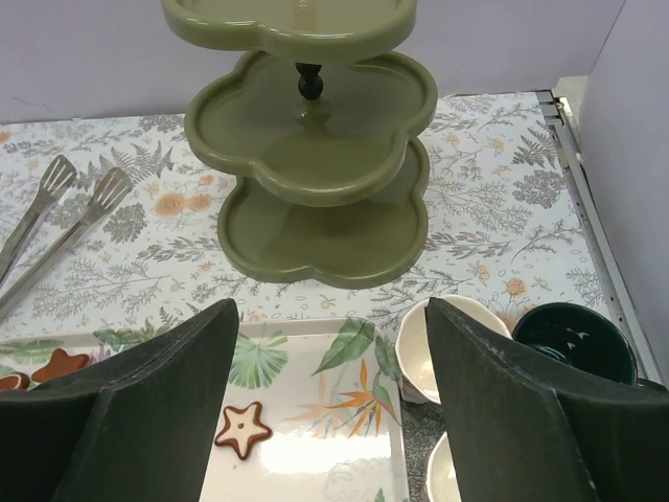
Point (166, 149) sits 23.4 inches from the camera.
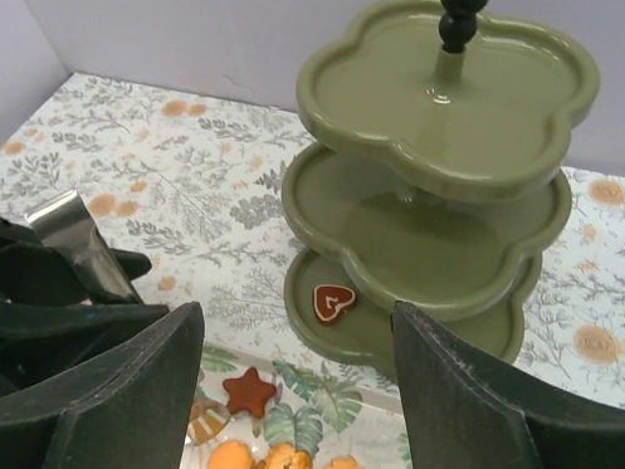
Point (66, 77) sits 34.7 inches from the camera.
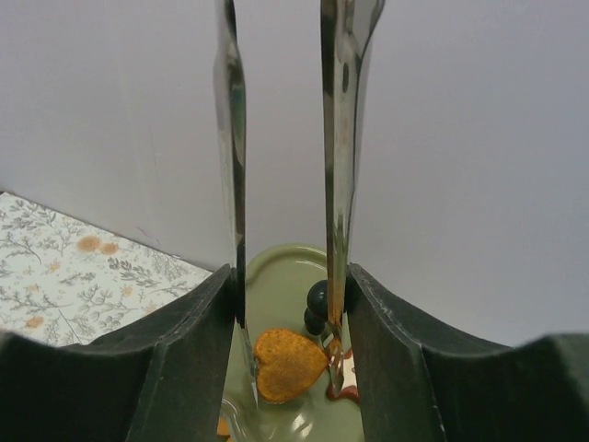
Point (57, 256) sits 24.7 inches from the camera.
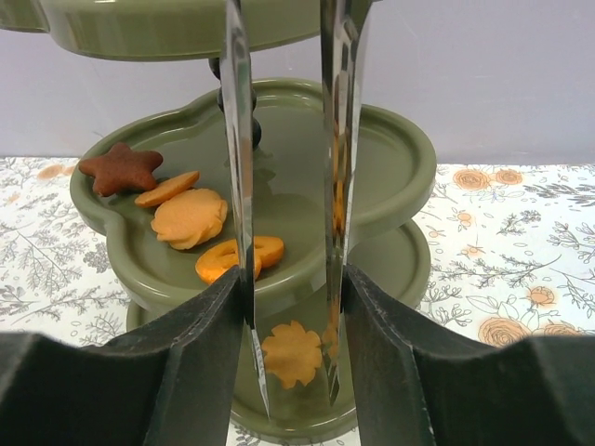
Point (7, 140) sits 23.8 inches from the camera.
